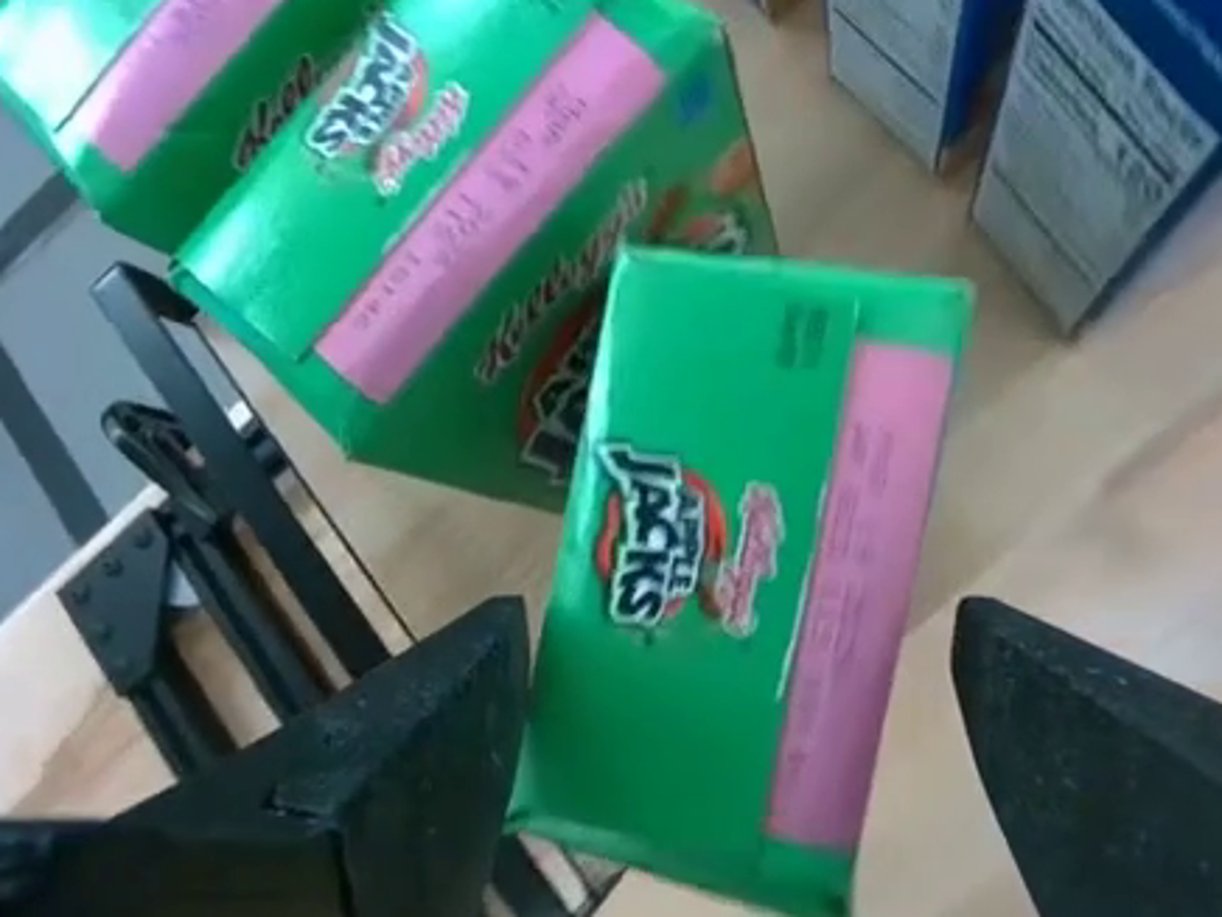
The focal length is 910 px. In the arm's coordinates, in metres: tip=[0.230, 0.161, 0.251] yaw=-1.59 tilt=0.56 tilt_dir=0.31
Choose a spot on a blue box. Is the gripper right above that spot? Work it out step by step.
Blue box: pixel (1167, 49)
Where the gripper would land: (744, 635)
Offset right in the image ≈ 0.055 m
Offset up in the image ≈ 0.072 m
Image right, in the arm's axes = (cos(yaw), sin(yaw)) = (cos(-1.59), sin(-1.59)) = (-0.019, -1.000)
Image up, in the arm's axes = (-sin(yaw), cos(yaw)) = (1.000, -0.019)
Move = offset right * image right + offset up * image up = 0.055 * (-0.019, -1.000) + 0.072 * (1.000, -0.019) = (0.071, -0.056) m
Goal = tip + move = (0.230, 0.161) + (0.071, -0.056) = (0.301, 0.105) m
Distance to move = sqrt(0.071^2 + (-0.056)^2) = 0.090 m
Lined up (within 0.02 m)? 0.090 >= 0.02, so no
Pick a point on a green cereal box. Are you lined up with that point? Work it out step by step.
Green cereal box: pixel (755, 472)
Where the gripper would land: (744, 635)
Offset right in the image ≈ 0.003 m
Offset up in the image ≈ 0.018 m
Image right, in the arm's axes = (cos(yaw), sin(yaw)) = (cos(-1.59), sin(-1.59)) = (-0.019, -1.000)
Image up, in the arm's axes = (-sin(yaw), cos(yaw)) = (1.000, -0.019)
Move = offset right * image right + offset up * image up = 0.003 * (-0.019, -1.000) + 0.018 * (1.000, -0.019) = (0.018, -0.003) m
Goal = tip + move = (0.230, 0.161) + (0.018, -0.003) = (0.248, 0.158) m
Distance to move = sqrt(0.018^2 + (-0.003)^2) = 0.018 m
Lined up (within 0.02 m)? 0.018 < 0.02, so yes
